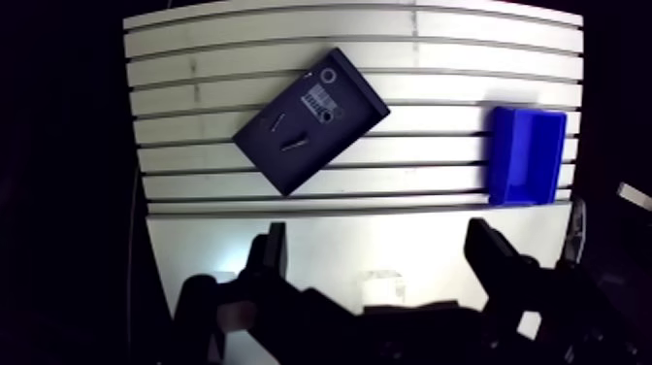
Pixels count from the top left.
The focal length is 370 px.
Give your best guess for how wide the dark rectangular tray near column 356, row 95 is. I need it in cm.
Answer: Around 12.8cm.
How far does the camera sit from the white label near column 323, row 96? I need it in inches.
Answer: Around 21.7in.
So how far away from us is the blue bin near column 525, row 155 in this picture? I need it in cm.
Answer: Around 57.2cm.
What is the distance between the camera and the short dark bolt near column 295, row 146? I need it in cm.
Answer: Around 56.8cm.
